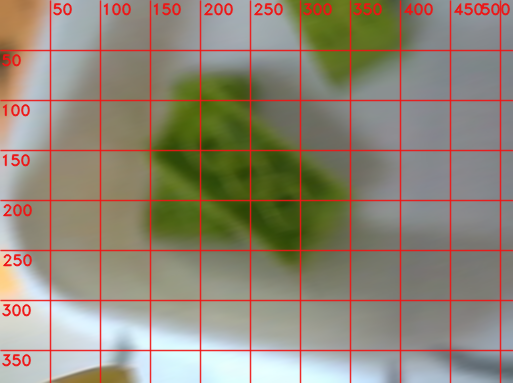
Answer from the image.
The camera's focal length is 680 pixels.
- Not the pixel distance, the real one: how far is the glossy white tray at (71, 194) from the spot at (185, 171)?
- It comes to 40 millimetres.
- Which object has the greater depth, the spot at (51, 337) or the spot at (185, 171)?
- That's the spot at (51, 337).
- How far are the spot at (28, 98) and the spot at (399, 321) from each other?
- approx 136 millimetres
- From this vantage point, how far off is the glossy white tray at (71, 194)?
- Looks like 233 millimetres.
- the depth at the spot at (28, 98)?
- Maybe 220 millimetres.
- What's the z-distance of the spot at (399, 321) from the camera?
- It's about 217 millimetres away.
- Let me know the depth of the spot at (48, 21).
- Roughly 227 millimetres from the viewpoint.
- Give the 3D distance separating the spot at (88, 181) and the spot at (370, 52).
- Somewhere around 106 millimetres.
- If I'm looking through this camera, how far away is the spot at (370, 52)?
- It's roughly 229 millimetres from the lens.
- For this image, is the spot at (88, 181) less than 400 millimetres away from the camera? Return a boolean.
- true
